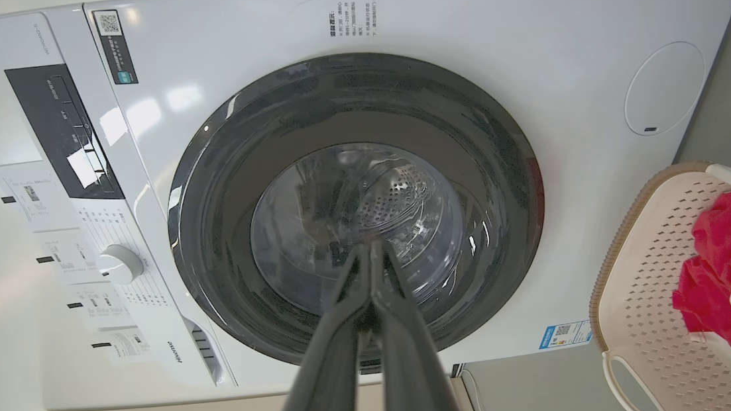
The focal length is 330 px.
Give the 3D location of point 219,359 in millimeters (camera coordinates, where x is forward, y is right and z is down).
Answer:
(590, -273, 289)

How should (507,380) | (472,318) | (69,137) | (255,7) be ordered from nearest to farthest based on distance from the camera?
(255,7), (69,137), (472,318), (507,380)

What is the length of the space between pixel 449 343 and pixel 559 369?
469 millimetres

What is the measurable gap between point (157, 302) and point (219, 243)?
208 millimetres

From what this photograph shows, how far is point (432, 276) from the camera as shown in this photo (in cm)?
54.3

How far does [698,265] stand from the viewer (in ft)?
1.305

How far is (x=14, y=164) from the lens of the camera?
1.603ft

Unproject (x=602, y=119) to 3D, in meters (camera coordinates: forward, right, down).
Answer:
(0.430, 0.320, -0.116)

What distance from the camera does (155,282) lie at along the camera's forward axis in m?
0.516

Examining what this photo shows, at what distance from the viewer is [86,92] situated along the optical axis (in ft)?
1.298

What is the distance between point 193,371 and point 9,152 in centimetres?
47.7

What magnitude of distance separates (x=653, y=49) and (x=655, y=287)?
0.325 m

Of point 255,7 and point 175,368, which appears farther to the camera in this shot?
point 175,368

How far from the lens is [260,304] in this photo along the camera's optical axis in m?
0.506

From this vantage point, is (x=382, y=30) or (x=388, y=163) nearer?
(x=382, y=30)

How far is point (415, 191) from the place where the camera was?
494 millimetres

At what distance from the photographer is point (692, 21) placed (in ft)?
1.267

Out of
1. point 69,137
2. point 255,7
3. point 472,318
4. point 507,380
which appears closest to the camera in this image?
point 255,7

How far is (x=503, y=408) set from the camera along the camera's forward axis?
3.836ft

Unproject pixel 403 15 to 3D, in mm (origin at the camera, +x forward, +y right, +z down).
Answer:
(350, 40, -202)

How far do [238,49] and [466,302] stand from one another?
482 mm

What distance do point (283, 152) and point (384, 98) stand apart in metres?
0.135
